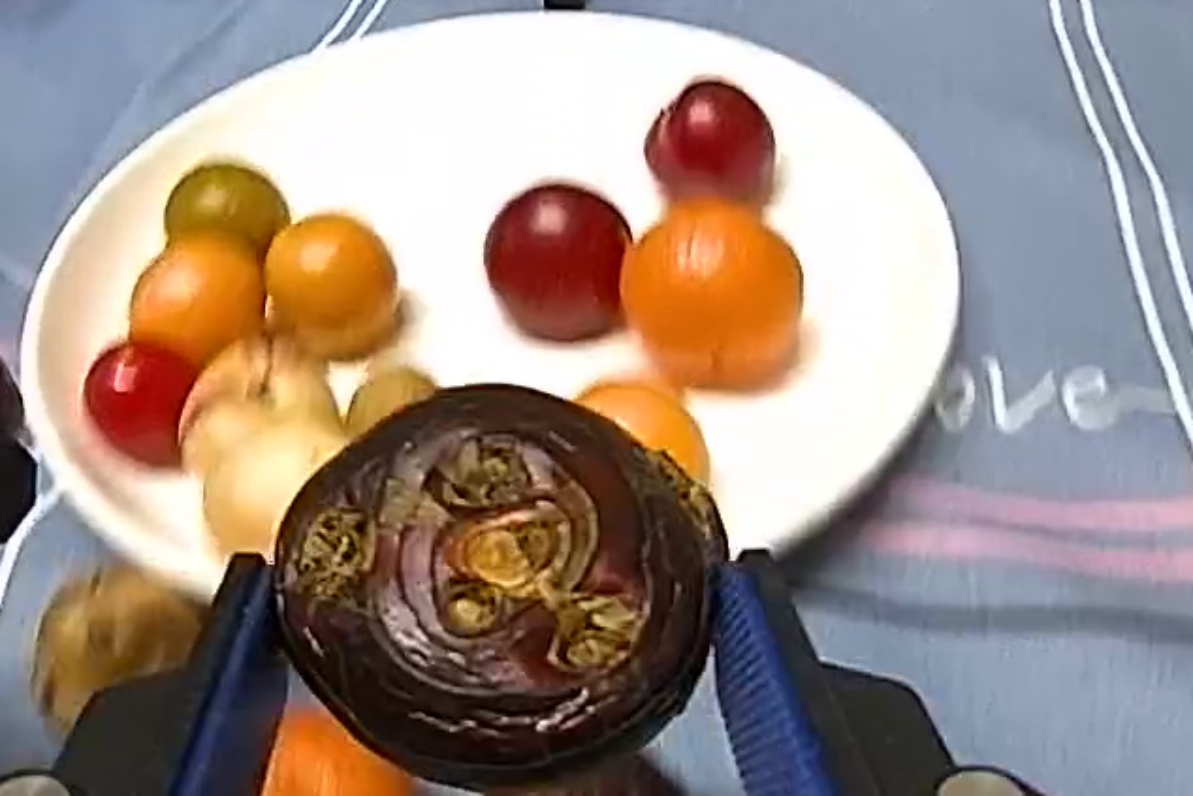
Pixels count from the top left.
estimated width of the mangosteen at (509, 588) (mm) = 43
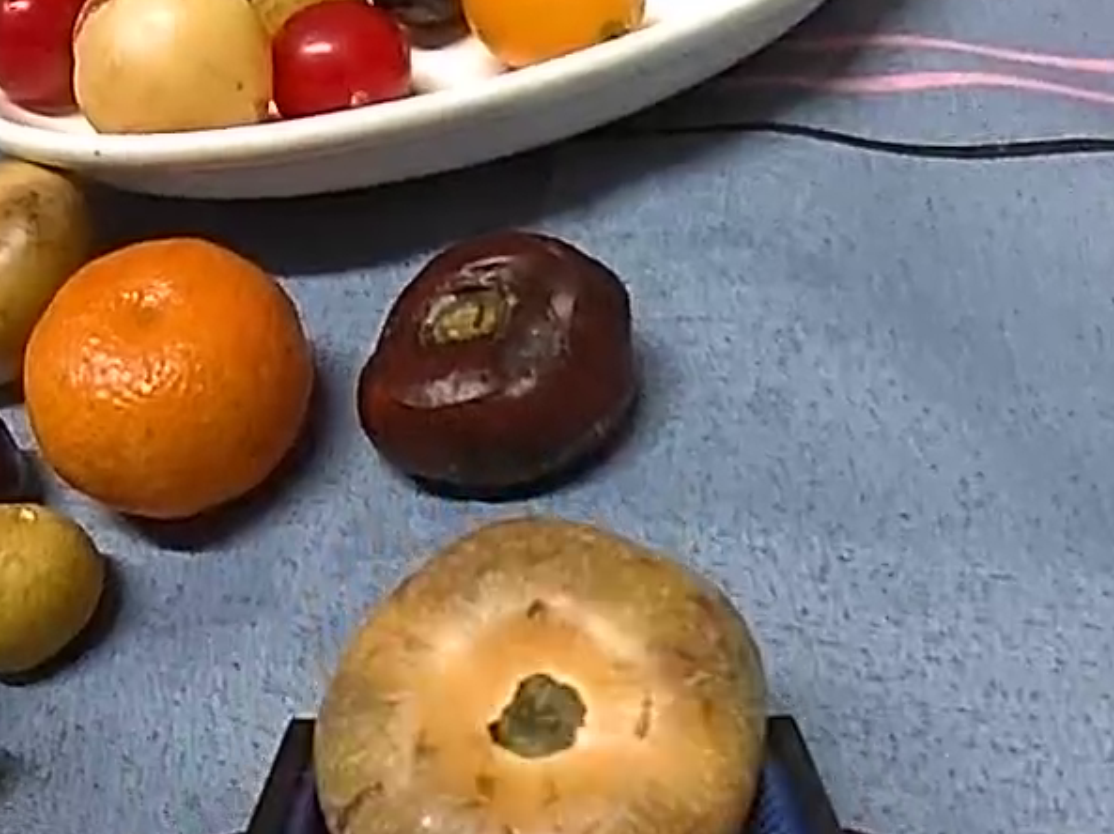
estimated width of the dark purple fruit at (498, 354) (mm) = 40
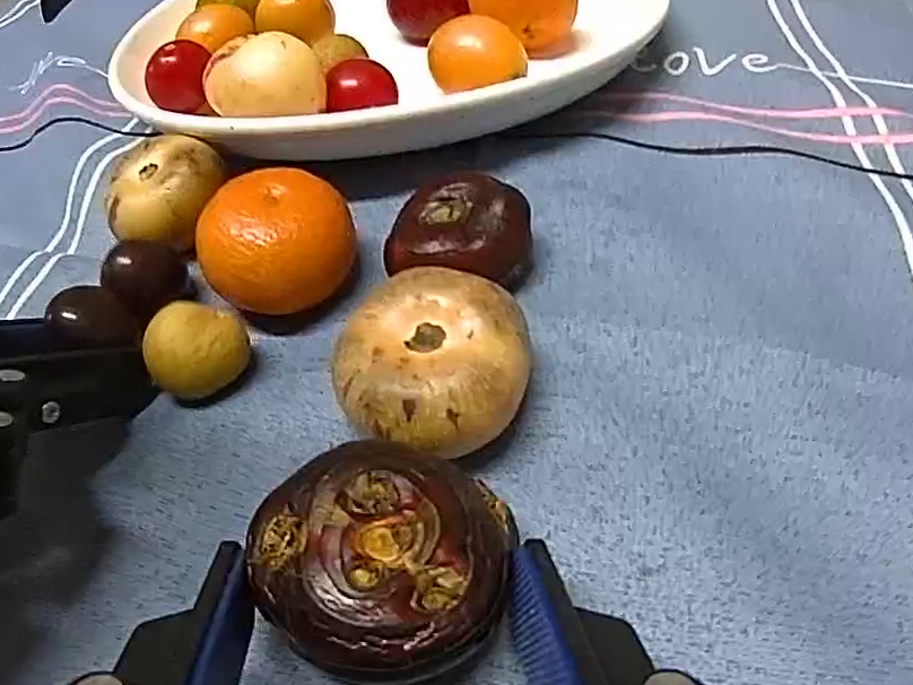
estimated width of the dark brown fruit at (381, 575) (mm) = 45
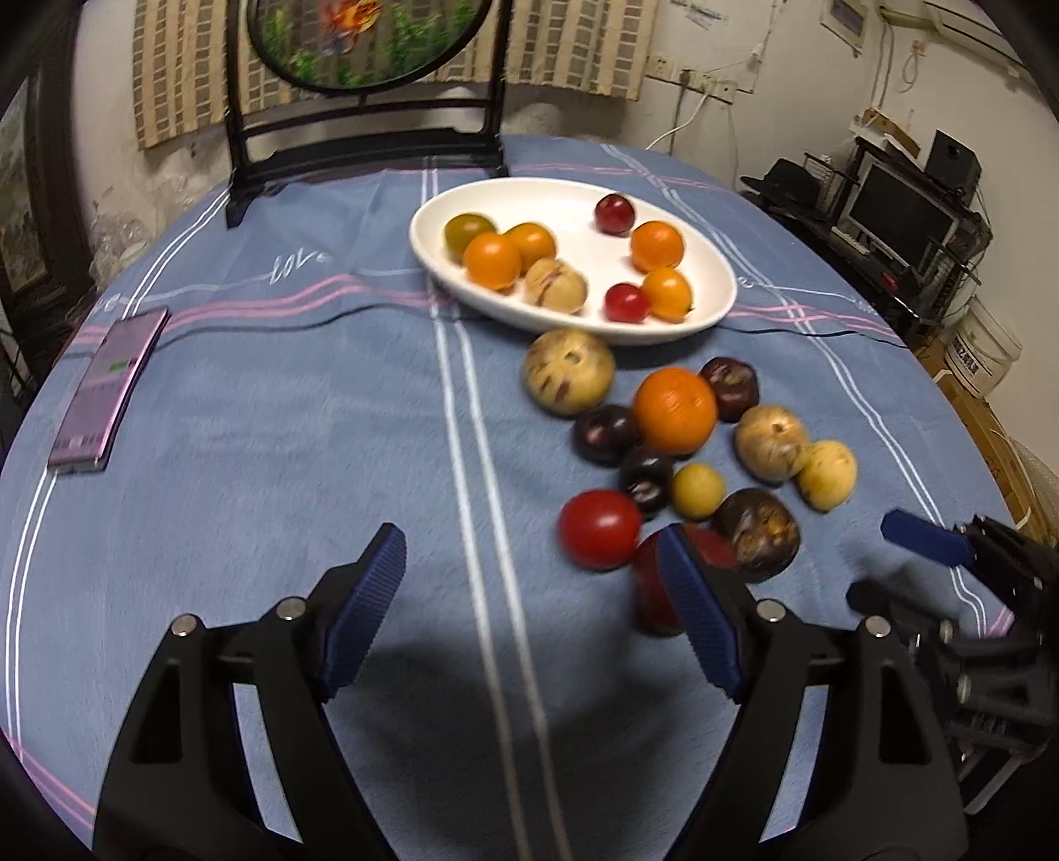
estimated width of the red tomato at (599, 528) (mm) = 32
